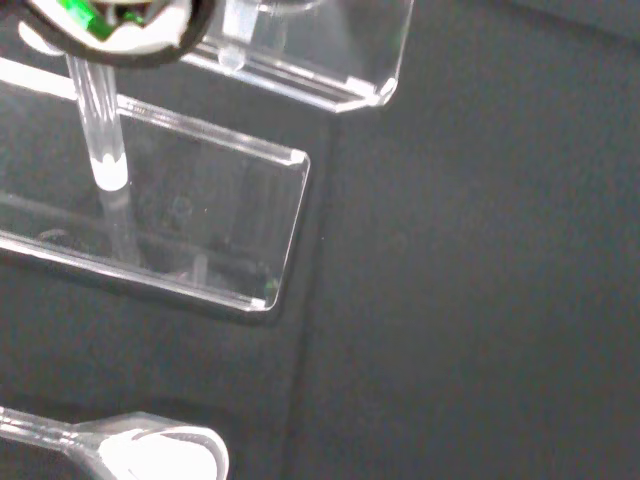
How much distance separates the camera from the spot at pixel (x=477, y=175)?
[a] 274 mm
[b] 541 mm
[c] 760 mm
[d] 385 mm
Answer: d
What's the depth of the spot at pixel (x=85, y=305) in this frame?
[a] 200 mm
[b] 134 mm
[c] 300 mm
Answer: c
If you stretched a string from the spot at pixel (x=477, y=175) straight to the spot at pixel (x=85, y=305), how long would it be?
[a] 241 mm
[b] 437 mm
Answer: a
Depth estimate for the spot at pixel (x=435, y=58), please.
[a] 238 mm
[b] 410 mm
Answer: b
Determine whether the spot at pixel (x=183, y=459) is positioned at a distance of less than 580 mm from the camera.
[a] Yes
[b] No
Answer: a
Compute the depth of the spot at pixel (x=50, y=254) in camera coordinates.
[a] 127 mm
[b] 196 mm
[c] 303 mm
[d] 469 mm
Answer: c
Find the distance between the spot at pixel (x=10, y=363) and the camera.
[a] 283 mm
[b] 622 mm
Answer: a
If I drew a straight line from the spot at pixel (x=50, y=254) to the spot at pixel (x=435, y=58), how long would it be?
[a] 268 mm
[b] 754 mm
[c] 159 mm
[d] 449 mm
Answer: a
